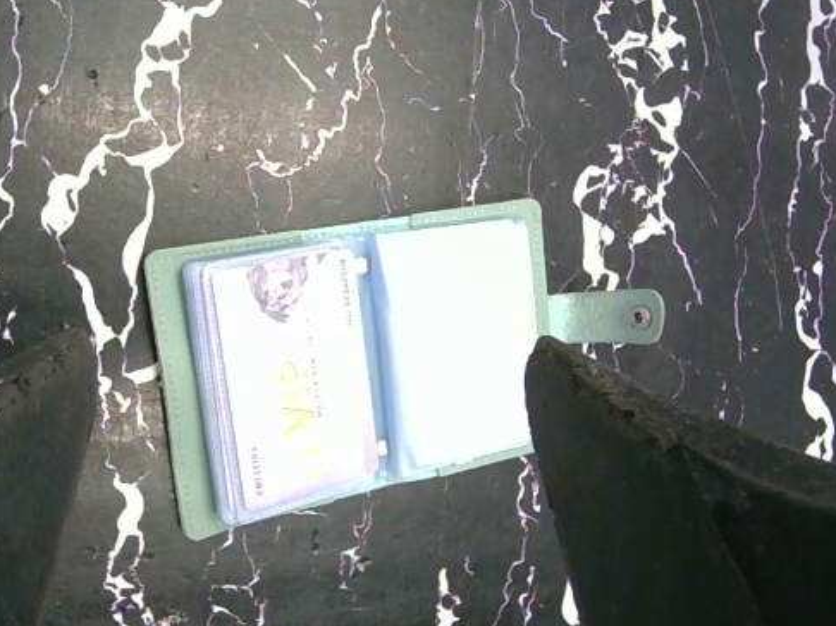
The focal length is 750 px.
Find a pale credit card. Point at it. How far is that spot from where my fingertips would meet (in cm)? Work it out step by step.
Where the fingertips would meet: pixel (308, 352), depth ≈ 14.9 cm
Pale credit card: pixel (286, 298), depth ≈ 26.1 cm
Forward = object depth − fingertip depth = 26.1 − 14.9 = 11.2 cm
Right of the fingertips ≈ -1.0 cm
Down from the fingertips ≈ -0.5 cm
Straight-line distance = √(forward² + right² + down²) = √(11.2² + (-1.0)² + (-0.5)²) = 11.3 cm
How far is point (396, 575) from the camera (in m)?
0.298
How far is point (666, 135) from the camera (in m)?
0.335
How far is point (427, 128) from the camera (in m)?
0.293
